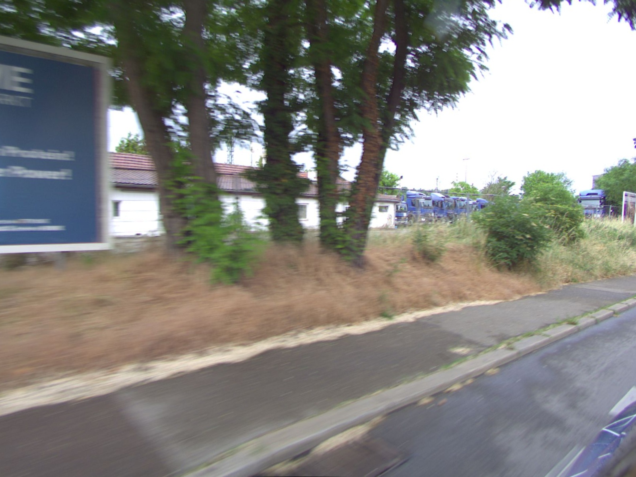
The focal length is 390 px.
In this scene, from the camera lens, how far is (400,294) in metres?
6.94

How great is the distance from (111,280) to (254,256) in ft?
6.14

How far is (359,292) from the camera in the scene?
6674 millimetres

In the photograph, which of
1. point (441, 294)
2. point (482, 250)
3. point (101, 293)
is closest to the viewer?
point (101, 293)

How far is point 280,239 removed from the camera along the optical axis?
7154 millimetres

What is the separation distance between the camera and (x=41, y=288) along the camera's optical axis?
4.57 m

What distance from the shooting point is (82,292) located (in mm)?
4461

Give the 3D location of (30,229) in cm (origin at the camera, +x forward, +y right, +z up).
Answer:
(537, -406, 12)

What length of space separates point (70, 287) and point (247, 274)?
2.34m

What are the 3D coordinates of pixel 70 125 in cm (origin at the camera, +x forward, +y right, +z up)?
(556, -361, 159)

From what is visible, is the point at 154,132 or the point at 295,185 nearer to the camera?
the point at 154,132

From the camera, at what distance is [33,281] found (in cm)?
486

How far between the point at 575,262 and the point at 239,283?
12700mm

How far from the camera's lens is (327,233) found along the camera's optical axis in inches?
295

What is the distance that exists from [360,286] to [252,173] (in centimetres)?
296

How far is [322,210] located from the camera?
730 centimetres

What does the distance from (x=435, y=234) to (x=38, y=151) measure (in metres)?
9.65

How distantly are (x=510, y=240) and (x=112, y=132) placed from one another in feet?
33.1

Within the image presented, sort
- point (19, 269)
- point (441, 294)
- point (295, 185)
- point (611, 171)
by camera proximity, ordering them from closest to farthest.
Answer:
point (19, 269), point (295, 185), point (441, 294), point (611, 171)

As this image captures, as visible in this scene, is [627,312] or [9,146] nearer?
[9,146]

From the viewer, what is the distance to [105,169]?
5.87 m

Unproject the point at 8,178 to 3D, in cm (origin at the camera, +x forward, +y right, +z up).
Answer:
(519, -423, 79)

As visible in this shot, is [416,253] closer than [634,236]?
Yes
